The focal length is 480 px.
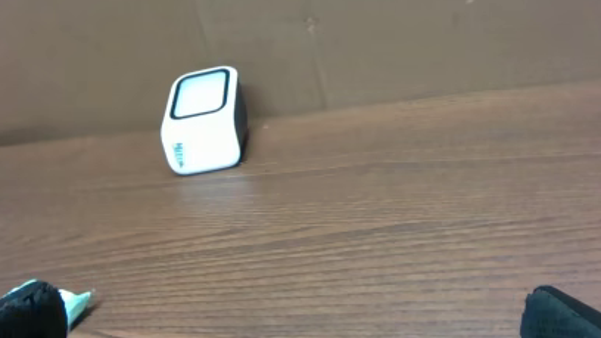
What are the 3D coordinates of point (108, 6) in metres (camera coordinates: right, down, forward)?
(-0.273, -0.230, 0.657)

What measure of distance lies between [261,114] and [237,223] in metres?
0.257

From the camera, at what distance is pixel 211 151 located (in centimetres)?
55.6

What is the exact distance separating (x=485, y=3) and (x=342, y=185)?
0.274m

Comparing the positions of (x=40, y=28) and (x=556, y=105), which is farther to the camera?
(x=40, y=28)

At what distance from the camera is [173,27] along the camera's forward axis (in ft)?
2.128

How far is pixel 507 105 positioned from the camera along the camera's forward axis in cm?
54.7

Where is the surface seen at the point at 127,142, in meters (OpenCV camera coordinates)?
(-0.262, -0.041, 0.718)

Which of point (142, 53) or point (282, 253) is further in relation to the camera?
point (142, 53)

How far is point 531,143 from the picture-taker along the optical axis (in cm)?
46.9

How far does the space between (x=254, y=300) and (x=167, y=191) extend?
230 millimetres

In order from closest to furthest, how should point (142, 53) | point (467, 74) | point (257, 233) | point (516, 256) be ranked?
1. point (516, 256)
2. point (257, 233)
3. point (467, 74)
4. point (142, 53)

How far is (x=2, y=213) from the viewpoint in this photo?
60.2 cm

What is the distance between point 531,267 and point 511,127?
0.210 m

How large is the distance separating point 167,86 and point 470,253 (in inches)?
19.95

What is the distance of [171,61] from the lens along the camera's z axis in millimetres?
678

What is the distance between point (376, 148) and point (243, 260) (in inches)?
7.96

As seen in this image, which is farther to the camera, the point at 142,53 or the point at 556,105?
the point at 142,53

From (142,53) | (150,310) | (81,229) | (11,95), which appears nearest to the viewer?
(150,310)

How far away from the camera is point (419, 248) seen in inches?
14.86

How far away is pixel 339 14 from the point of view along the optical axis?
1.919ft

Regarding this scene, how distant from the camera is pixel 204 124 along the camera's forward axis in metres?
0.547

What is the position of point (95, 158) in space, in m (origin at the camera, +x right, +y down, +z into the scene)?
(-0.297, -0.015, 0.688)
